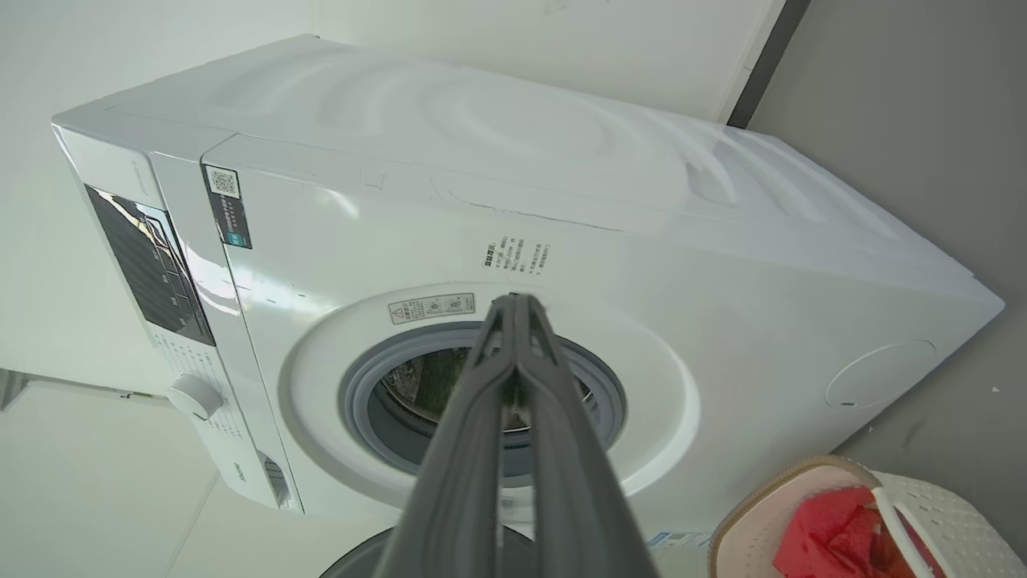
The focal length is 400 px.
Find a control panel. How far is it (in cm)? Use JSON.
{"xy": [148, 265], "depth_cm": 33.7}
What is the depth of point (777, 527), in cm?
49.9
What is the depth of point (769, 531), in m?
0.505
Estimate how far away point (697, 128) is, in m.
0.681
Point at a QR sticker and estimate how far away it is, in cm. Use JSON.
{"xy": [227, 205], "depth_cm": 28.8}
